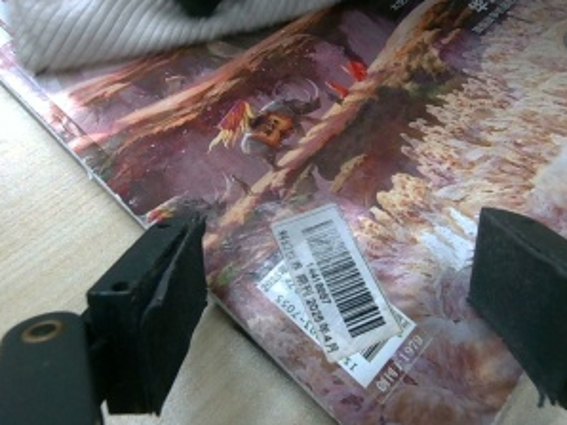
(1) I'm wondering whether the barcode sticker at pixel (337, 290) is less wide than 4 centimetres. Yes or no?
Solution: Yes
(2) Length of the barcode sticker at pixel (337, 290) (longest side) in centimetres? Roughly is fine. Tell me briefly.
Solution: 4 centimetres end to end.
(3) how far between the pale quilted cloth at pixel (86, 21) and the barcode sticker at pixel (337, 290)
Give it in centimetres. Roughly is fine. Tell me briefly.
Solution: I get 13 centimetres.
